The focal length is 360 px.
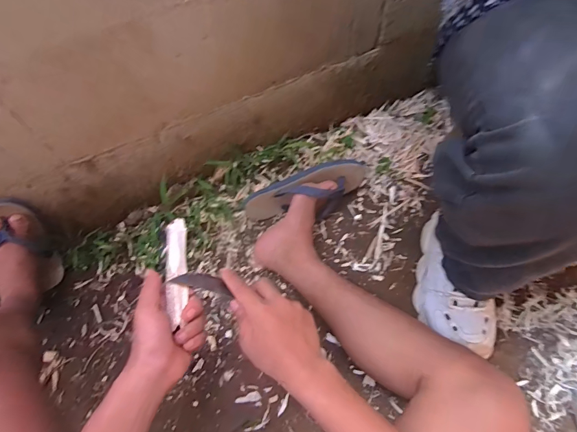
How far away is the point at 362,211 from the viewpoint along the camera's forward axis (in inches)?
29.35

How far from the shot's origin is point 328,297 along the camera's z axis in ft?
1.915

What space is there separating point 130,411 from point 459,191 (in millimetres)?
374

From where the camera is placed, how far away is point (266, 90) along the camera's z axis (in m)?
0.676

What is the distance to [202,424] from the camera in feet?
2.012

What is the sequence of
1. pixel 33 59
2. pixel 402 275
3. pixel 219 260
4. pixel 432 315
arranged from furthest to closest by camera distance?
1. pixel 219 260
2. pixel 402 275
3. pixel 432 315
4. pixel 33 59

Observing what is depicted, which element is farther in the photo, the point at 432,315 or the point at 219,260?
the point at 219,260

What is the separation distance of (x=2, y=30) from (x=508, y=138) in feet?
1.804

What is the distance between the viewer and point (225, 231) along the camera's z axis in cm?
79.4

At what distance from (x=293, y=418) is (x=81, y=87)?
0.597 metres

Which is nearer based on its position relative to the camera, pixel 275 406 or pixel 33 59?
pixel 33 59

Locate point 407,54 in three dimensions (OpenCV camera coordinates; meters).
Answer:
(0.248, -0.339, 0.757)

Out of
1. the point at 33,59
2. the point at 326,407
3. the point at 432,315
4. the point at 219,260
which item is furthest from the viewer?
the point at 219,260

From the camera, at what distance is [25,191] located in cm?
63.0

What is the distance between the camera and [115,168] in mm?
667

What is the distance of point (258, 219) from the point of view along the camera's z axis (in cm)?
77.0

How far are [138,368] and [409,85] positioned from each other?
0.797m

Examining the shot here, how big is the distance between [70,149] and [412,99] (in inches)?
29.15

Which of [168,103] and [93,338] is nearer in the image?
[168,103]

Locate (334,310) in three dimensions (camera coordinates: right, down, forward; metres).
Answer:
(0.073, 0.149, 0.572)

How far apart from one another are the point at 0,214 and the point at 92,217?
0.153 metres

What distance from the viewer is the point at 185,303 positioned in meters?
0.428

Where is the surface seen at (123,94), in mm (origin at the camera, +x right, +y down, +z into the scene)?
(-255, -187, 557)
